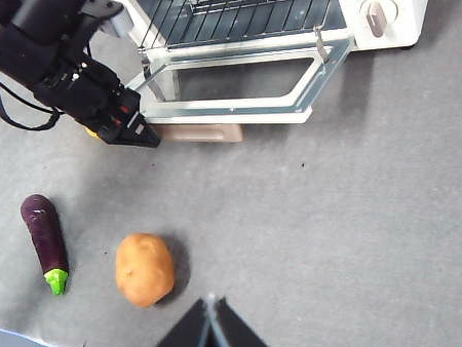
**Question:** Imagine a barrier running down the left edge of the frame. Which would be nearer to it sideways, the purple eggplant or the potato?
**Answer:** the purple eggplant

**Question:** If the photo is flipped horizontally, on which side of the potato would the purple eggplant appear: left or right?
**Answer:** right

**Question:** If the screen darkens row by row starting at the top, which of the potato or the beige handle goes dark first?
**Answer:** the beige handle

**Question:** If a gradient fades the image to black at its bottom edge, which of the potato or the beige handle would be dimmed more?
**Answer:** the potato

